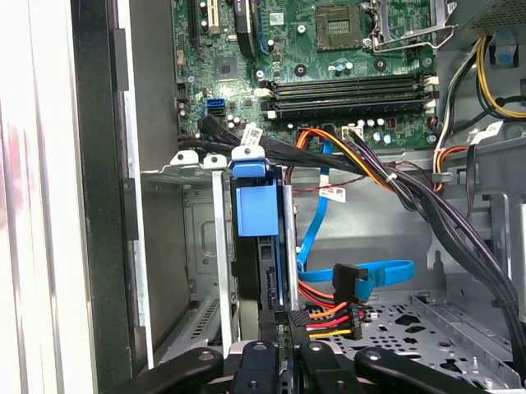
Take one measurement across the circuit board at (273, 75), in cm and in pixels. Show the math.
Actual span ~ 21.3 cm
Edge pixels: (176, 75), (403, 75)
Span in pixels = 403 - 176 = 227 px
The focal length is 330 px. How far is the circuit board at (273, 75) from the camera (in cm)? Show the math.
Depth = focal length * actual span / span in pixels = 330 * 21.3 / 227 = 31.0 cm
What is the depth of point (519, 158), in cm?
20.3
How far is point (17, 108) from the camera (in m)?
0.34
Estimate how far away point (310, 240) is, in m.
0.26
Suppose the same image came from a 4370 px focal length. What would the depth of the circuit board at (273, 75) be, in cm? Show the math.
Depth = focal length * actual span / span in pixels = 4370 * 21.3 / 227 = 410.0 cm
